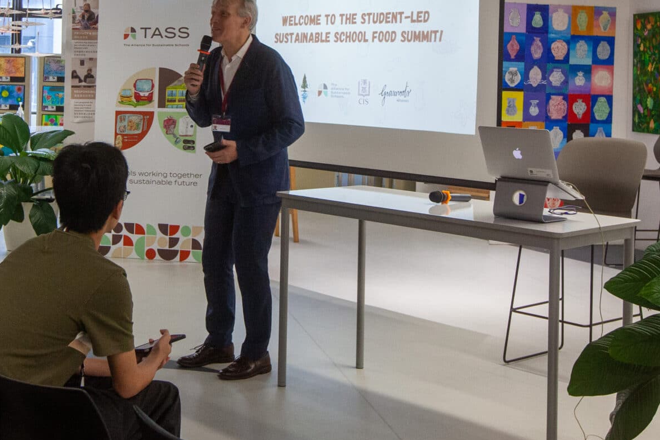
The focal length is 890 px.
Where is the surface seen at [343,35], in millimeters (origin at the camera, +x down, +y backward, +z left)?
(-1421, -6792, -104)

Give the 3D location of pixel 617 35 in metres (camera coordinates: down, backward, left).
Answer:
(-1.88, -9.18, -2.89)

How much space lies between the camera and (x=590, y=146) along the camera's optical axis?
16.6 ft

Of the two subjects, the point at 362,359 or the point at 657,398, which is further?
the point at 362,359

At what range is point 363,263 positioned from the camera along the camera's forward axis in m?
4.36

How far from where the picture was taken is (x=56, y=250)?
1.95 meters

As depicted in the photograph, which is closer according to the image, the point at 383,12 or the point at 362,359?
the point at 362,359

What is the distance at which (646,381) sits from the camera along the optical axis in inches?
101

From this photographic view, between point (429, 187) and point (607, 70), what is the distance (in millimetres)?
2693

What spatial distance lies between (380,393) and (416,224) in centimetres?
84

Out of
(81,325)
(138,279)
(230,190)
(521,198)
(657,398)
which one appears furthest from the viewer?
(138,279)

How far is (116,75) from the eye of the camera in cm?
632

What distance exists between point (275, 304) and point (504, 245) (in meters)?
3.34

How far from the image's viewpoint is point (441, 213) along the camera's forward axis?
11.4 feet

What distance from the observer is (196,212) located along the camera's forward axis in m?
6.36

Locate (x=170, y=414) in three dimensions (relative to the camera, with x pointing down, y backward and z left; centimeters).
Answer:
(49, -232, 41)

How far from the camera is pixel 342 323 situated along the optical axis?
16.7 ft

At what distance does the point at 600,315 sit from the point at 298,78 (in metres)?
2.95

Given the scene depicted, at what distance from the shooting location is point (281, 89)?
12.9ft

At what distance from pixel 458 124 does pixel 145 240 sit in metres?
2.43

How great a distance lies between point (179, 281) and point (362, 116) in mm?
1933

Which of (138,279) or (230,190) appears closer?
(230,190)

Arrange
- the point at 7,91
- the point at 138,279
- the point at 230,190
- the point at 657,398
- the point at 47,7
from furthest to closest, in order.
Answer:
the point at 47,7 > the point at 7,91 > the point at 138,279 > the point at 230,190 > the point at 657,398
